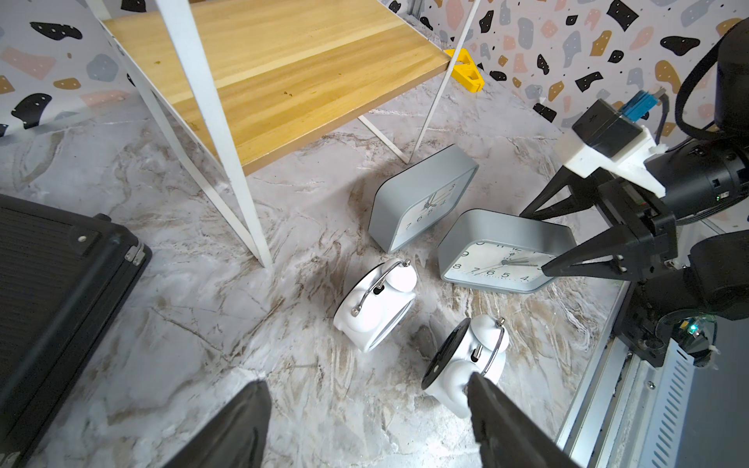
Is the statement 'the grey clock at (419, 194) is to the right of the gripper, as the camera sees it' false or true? true
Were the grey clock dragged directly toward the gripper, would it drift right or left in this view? left
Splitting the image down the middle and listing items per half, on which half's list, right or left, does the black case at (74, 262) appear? left
